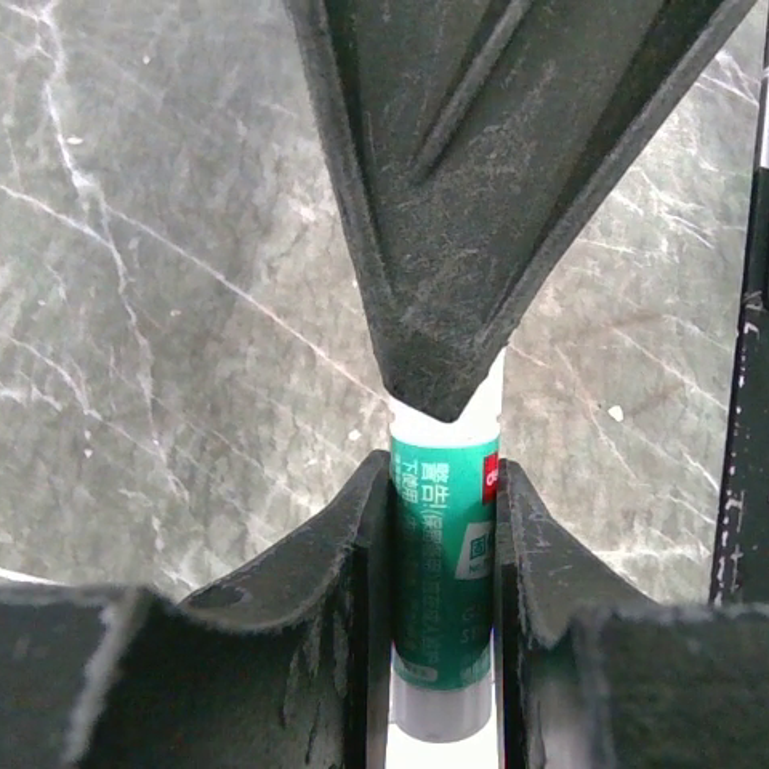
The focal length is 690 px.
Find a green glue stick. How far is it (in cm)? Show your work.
Location: (444, 563)
Edges: (391, 546), (493, 549)
Apparent size = √((493 − 391)² + (549 − 546)²) = 102 px
True size ≈ 1.4 cm
Distance from the camera = focal length × true size ÷ apparent size = 690 × 1.4 ÷ 102 = 9.5 cm
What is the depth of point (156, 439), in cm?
38.7
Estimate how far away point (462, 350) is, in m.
0.105
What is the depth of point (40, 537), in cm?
36.2
